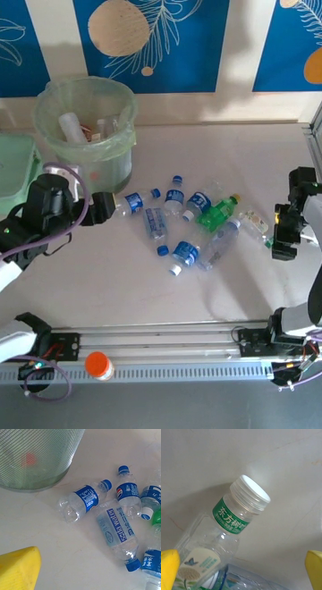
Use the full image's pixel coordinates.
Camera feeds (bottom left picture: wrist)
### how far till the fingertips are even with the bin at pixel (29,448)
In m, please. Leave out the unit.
0.153

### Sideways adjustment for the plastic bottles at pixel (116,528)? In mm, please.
right 30

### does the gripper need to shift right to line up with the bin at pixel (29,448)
No

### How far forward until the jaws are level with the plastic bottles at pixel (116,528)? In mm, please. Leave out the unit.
193

